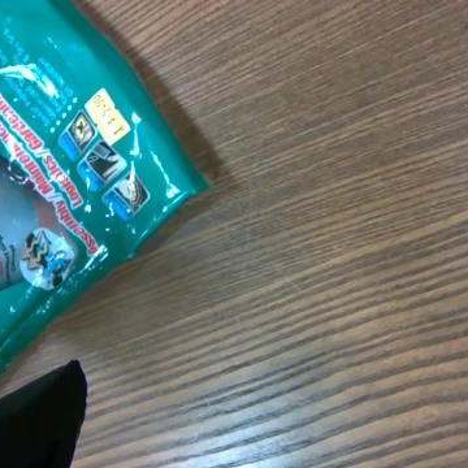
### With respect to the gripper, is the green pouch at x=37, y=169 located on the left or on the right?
Left.

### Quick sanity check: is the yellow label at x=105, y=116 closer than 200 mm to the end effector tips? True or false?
True.

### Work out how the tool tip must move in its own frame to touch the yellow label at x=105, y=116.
Left 0.077 m, then up 0.043 m, then forward 0.109 m.

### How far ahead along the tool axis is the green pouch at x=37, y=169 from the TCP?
0.113 m.

